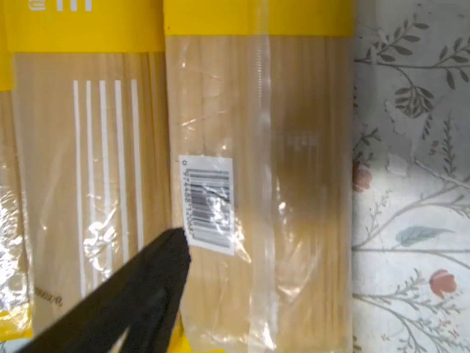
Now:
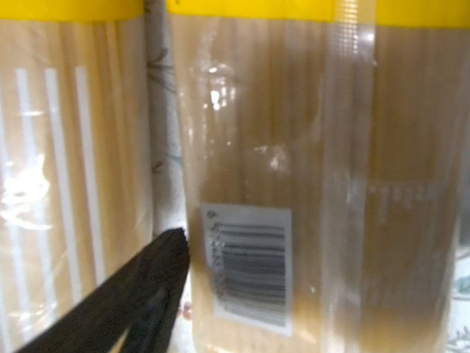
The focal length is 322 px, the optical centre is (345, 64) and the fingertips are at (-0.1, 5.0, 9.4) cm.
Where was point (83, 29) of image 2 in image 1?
[135, 57]
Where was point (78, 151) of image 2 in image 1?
[130, 134]
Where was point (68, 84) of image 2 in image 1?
[127, 90]
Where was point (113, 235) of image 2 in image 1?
[148, 194]
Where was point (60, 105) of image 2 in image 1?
[121, 103]
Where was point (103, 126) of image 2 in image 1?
[145, 117]
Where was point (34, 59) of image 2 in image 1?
[109, 74]
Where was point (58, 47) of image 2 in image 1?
[121, 67]
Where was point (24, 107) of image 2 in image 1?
[102, 104]
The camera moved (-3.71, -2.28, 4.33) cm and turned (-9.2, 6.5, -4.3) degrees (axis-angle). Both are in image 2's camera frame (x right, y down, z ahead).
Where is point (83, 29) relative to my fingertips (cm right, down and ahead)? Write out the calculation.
Same point in image 1: (135, 57)
Lens distortion: small
Corrected for the turn = (135, 57) rotated by (9.2, -6.5, 4.3) degrees = (76, -17)
Disparity in y = -17 - 29 = -46 px
Pixels from centre = -17 - 64 = -81 px
Depth = (focal length * move down - pixels from centre * move ahead) / disparity = (322 * (-2.28) - (-81) * 4.33) / (-46) = (-734.16 - (-350.73)) / (-46) = -383.43 / (-46) = 8.3 cm
Right of the camera = (x - centre x) * depth / focal length = (83 - 345) * 8.3 / 322 = -6.8 cm
Down from the camera = (y - centre y) * depth / focal length = (29 - 64) * 8.3 / 322 = -0.9 cm
Offset = (right, down, depth) - fingertips = (-6.8, -0.9, 8.3) - (-0.1, 5.0, 9.4) = (-6.7, -5.9, -1.1) cm
Between the fingers? no
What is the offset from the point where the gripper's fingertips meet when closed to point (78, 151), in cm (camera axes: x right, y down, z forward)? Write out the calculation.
Same point in image 1: (130, 134)
Lens distortion: small
Corrected for the turn = (130, 134) rotated by (9.2, -6.5, 4.3) degrees = (74, 66)
Disparity in y = 66 - 151 = -85 px
Pixels from centre = 66 - 64 = 2 px
Depth = (focal length * move down - pixels from centre * move ahead) / disparity = (322 * (-2.28) - 2 * 4.33) / (-85) = (-734.16 - 8.66) / (-85) = -742.82 / (-85) = 8.7 cm
Right of the camera ~ -7.3 cm
Down from the camera ~ 2.2 cm
Offset = (right, down, depth) - fingertips = (-7.3, 2.2, 8.7) - (-0.1, 5.0, 9.4) = (-7.2, -2.8, -0.7) cm
Between the fingers? no
